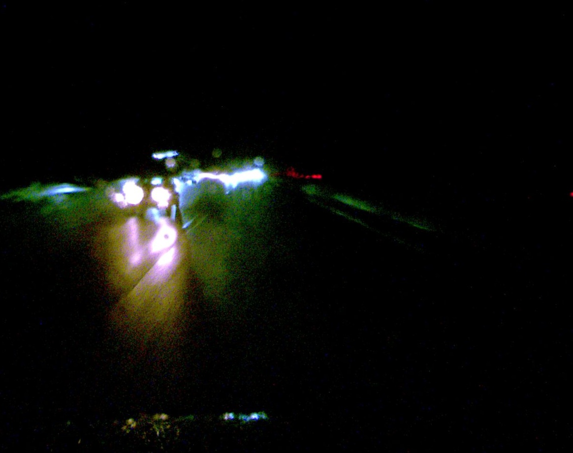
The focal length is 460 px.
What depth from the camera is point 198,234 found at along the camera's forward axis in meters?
12.4

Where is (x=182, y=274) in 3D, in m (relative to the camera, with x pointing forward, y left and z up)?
(7.61, 1.74, -0.79)

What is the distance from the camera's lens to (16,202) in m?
23.9

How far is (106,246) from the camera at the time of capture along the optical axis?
34.3 feet

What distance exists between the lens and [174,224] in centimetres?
1447

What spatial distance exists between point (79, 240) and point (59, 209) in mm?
12059

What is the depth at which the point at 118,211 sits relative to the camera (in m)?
19.8

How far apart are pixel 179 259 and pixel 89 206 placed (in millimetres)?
16535

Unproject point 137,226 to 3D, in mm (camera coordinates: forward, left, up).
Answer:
(14189, 4679, -25)

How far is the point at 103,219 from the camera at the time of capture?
1660cm

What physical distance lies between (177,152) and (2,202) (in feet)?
59.8

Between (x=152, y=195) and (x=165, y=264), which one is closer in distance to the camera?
(x=165, y=264)

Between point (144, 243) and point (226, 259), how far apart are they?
309 cm

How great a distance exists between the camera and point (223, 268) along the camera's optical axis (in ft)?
26.4

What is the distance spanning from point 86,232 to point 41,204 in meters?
16.1

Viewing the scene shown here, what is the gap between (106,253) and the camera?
962 centimetres

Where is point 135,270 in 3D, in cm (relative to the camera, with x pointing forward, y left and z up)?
(793, 262, -77)

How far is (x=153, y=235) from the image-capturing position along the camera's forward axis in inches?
482

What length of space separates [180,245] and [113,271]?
2795mm
